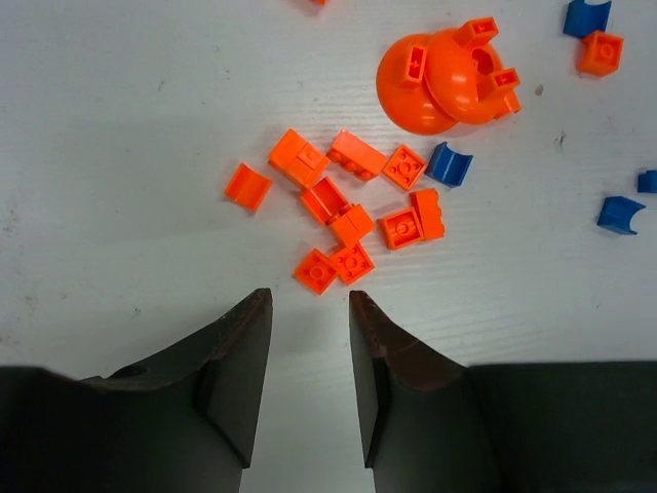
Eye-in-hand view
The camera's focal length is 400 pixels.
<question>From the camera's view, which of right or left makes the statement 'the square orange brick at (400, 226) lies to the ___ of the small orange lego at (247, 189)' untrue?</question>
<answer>Left.</answer>
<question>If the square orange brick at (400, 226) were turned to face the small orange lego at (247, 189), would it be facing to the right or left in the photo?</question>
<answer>Left.</answer>
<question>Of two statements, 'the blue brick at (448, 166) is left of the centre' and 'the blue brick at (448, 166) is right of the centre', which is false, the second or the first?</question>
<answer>The first.</answer>
